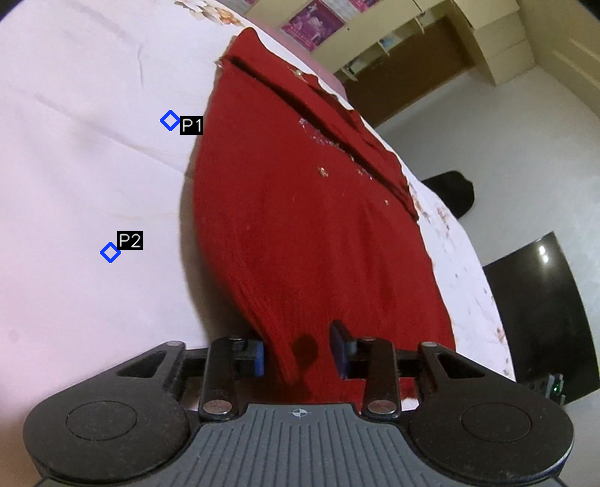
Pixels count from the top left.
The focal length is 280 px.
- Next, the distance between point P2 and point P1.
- My estimate is 4.3 in.
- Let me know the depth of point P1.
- Roughly 6.3 in from the viewpoint.
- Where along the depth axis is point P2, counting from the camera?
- That's 4.1 in.
